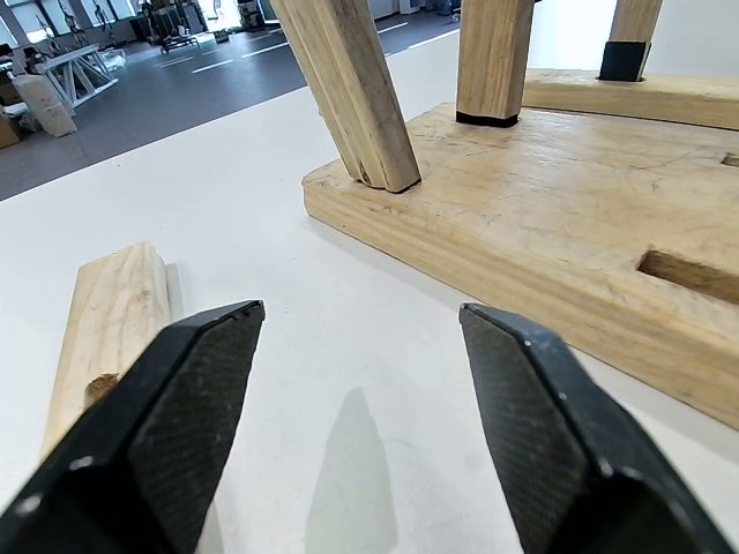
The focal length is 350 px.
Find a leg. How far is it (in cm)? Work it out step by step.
Position in the image: (497, 25)
Edges: (459, 59), (525, 64)
Span in the image = √((525 - 459)² + (64 - 59)²) = 66 px
Physical span ≈ 3.8 cm
Distance = focal length · physical span / span in the image = 350 · 3.8 / 66 = 20.2 cm
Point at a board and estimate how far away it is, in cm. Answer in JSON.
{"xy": [591, 225], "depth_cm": 13.3}
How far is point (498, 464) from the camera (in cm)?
7.7
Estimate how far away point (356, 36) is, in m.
0.13
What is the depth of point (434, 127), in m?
0.23
